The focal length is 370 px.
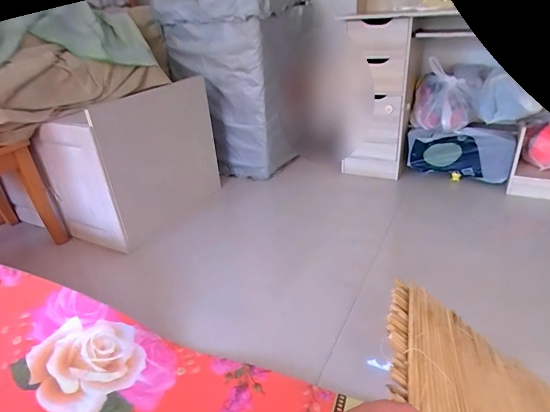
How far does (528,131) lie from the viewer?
1.588 m

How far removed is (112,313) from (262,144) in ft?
3.719

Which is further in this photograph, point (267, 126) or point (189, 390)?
point (267, 126)

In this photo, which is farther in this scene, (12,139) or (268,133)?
(268,133)

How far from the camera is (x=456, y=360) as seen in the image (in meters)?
0.618

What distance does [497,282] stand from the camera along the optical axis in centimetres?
191.0

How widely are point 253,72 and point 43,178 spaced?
3.333 ft

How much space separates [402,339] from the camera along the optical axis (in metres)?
0.591

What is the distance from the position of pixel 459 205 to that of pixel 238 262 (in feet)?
3.664

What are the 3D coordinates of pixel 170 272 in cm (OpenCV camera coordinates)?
(-41.2, 26.2, 147.7)

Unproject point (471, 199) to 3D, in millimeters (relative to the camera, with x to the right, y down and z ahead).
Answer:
(942, -33, 1792)

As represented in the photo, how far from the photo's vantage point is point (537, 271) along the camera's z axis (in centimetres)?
182.9

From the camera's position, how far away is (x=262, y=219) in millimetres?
1933

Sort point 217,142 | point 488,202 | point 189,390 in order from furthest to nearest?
1. point 217,142
2. point 488,202
3. point 189,390

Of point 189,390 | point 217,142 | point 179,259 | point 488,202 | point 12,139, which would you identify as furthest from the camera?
point 217,142

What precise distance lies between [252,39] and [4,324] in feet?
4.919

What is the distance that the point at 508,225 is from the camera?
1766 mm

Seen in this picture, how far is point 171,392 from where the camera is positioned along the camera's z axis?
2.976ft

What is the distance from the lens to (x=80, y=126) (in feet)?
4.187

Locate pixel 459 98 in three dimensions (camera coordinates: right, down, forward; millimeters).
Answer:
(843, -493, 1711)

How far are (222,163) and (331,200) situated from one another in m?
0.675

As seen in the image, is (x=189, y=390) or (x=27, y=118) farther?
(x=27, y=118)

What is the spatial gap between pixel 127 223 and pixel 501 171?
1.617 metres
